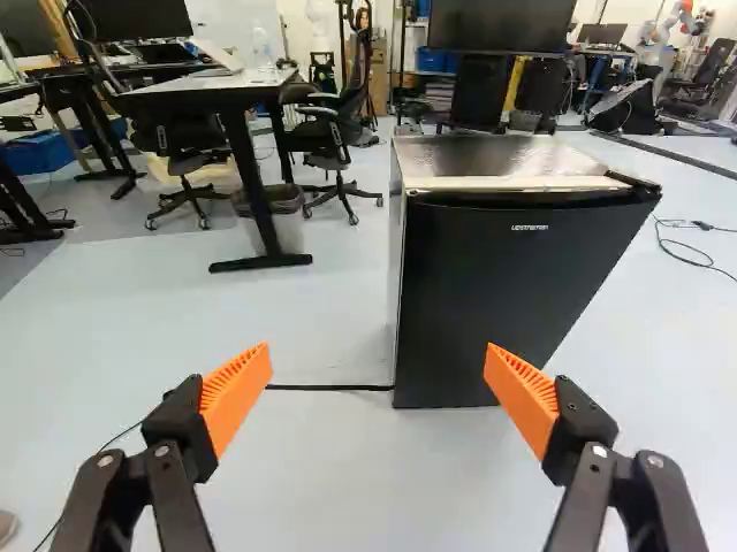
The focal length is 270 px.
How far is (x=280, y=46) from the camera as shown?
11.394ft

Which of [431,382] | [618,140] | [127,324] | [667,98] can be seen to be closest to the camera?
[431,382]

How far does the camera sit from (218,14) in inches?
120.81

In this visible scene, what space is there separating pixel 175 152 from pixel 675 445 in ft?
8.56

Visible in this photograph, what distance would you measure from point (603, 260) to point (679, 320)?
1.30 meters

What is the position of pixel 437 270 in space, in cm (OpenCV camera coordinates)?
(11.8, -3.7, 57.3)

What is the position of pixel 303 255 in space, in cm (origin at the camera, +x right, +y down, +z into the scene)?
(-45.3, -19.3, 161.4)

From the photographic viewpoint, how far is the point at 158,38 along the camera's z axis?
1587mm

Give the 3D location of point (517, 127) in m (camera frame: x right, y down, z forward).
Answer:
(1.963, -2.322, 3.895)

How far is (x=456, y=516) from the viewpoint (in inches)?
29.97

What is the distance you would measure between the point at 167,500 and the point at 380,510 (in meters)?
0.89

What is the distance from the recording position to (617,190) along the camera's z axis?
499 mm

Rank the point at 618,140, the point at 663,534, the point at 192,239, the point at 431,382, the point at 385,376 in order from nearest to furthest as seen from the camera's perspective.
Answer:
1. the point at 663,534
2. the point at 431,382
3. the point at 385,376
4. the point at 192,239
5. the point at 618,140

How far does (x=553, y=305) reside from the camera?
653 millimetres

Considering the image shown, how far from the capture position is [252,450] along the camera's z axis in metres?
0.89

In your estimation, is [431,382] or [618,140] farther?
[618,140]

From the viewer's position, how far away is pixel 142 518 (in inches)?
29.61

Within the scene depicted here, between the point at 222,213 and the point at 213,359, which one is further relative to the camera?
the point at 222,213

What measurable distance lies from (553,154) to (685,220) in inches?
104.25

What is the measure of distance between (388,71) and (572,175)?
16.495 feet

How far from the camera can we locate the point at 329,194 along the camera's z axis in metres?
2.11

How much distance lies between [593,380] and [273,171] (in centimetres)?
308.5
